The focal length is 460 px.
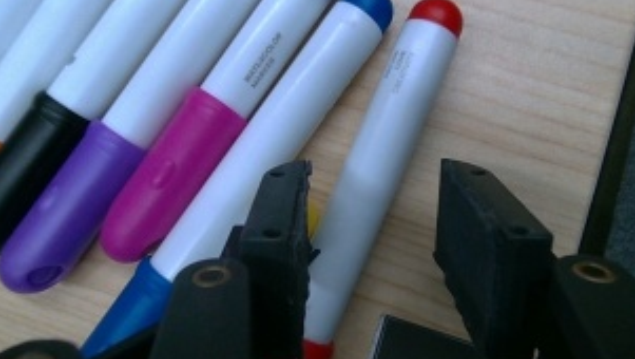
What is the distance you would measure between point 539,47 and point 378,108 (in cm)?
4.9

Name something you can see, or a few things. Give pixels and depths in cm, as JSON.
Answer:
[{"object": "red marker", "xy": [385, 155], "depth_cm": 11.2}, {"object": "blue marker", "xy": [290, 123], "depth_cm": 11.7}]

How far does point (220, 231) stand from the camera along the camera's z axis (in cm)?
11.3

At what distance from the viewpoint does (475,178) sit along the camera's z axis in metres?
0.09

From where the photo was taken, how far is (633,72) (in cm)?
11.8

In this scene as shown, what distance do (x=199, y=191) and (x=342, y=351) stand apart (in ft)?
0.18

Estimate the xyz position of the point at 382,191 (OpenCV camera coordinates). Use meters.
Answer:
(0.016, 0.003, 0.112)

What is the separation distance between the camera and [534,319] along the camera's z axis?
70 mm

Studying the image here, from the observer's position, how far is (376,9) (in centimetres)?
11.6

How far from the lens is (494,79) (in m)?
0.12

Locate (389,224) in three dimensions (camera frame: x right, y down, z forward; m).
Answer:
(0.019, 0.012, 0.121)

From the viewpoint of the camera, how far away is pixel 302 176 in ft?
0.28

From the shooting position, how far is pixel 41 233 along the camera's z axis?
11.4 centimetres

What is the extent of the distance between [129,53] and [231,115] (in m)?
0.03

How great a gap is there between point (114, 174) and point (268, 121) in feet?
0.13
